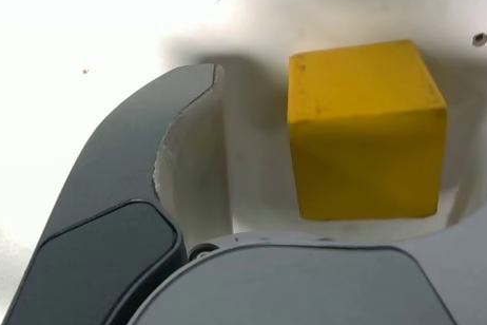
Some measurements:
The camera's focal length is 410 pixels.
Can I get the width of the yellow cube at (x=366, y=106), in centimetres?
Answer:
3.9 centimetres.
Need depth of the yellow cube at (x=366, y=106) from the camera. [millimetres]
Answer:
109 millimetres.
